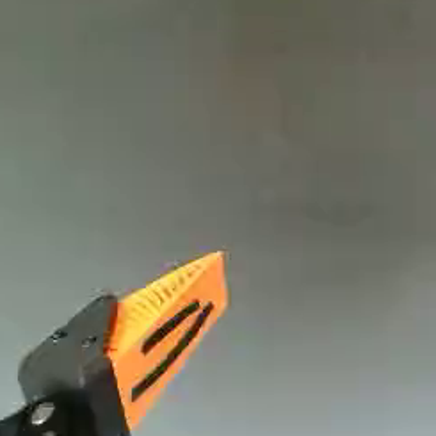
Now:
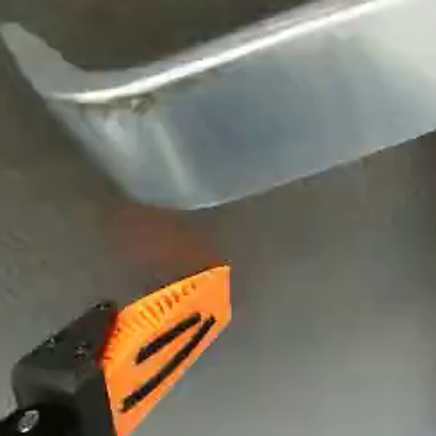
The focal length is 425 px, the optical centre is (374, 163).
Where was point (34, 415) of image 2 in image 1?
on the gripper
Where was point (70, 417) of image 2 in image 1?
on the gripper
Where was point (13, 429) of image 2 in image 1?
on the gripper
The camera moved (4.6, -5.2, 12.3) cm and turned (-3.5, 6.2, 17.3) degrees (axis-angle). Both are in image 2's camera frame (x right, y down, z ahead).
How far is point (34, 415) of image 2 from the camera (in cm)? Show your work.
Same point in image 1: it moves with the camera, so can't triangulate
Depth by eye: about 9.8 cm
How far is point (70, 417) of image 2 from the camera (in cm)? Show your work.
Same point in image 1: it moves with the camera, so can't triangulate
Depth by eye: about 10.2 cm
